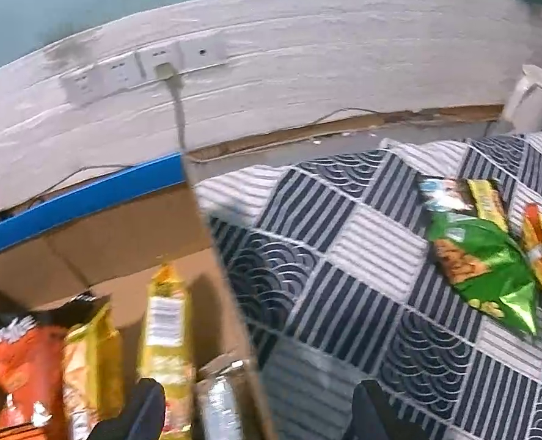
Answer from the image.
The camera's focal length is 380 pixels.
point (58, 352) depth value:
0.216 metres
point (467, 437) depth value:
0.213 metres
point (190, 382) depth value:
0.205 metres
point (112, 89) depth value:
0.726 metres
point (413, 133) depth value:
0.968 metres
